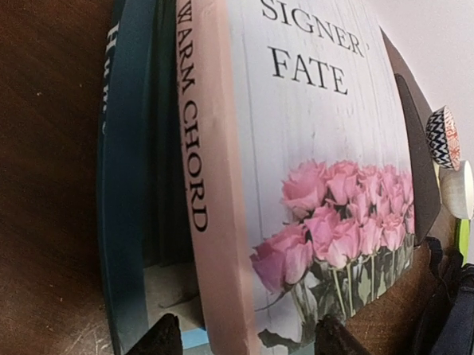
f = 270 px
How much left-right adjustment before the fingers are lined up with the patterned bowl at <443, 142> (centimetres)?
31.3 cm right, more or less.
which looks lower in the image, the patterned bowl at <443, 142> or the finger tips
The finger tips are lower in the image.
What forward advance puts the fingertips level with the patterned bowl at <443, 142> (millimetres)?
Approximately 287 mm.
